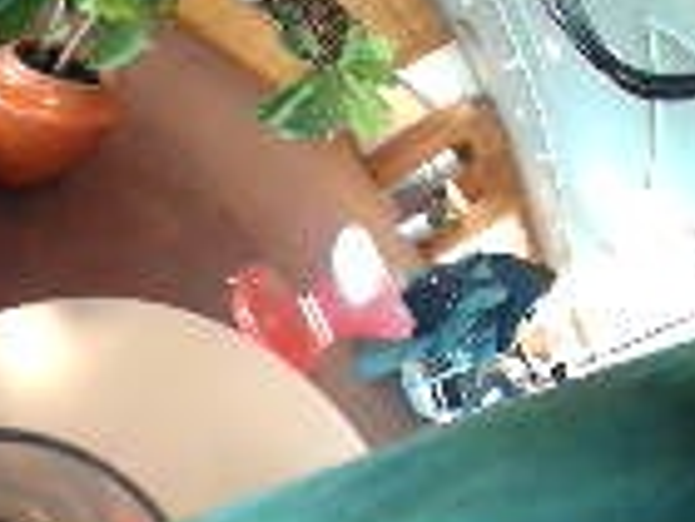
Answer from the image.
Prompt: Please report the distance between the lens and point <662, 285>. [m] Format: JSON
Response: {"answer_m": 4.028}

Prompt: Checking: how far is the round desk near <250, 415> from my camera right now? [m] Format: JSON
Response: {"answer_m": 0.471}

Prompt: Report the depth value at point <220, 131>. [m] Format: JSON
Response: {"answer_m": 3.369}

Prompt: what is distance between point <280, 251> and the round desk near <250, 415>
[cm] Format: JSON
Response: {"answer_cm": 229.9}

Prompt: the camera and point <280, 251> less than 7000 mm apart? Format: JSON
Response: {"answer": true}

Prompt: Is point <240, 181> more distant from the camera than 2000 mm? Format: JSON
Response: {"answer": true}

